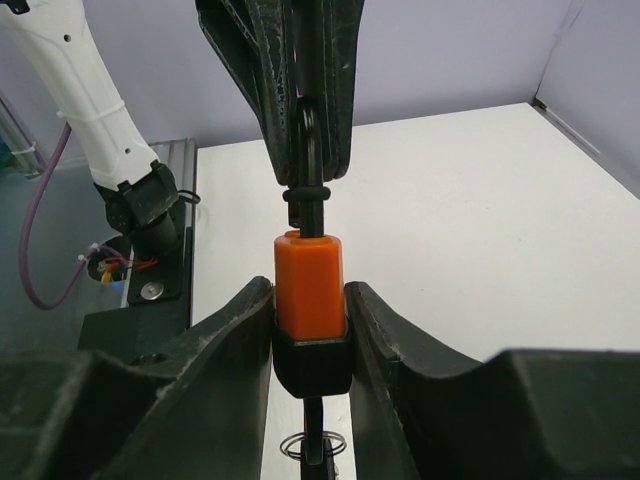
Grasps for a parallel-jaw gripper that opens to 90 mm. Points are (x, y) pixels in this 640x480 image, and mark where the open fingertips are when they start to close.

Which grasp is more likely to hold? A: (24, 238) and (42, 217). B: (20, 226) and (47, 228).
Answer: B

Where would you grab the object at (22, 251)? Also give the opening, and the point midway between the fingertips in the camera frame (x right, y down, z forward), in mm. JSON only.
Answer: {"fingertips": [[17, 249], [47, 259]], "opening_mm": 49, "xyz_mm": [-343, 21, 467]}

